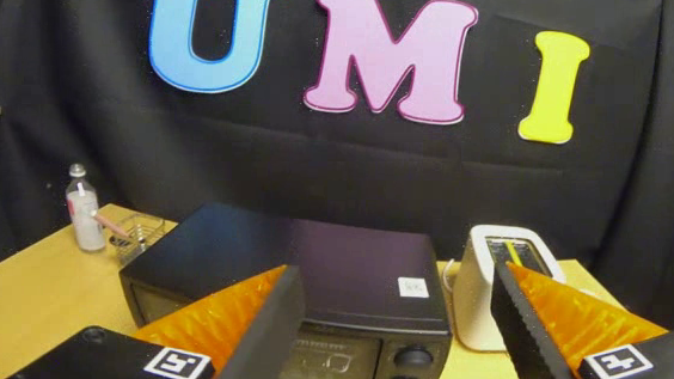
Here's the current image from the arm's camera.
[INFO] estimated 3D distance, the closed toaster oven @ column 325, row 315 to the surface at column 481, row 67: 753 mm
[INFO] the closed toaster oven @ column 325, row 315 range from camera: 356 mm
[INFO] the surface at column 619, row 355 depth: 66 mm
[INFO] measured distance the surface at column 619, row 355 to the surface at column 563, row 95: 1002 mm
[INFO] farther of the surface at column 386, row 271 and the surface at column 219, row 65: the surface at column 219, row 65
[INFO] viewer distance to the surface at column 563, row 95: 862 mm
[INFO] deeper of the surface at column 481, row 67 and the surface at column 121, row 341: the surface at column 481, row 67
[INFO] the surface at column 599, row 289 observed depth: 649 mm
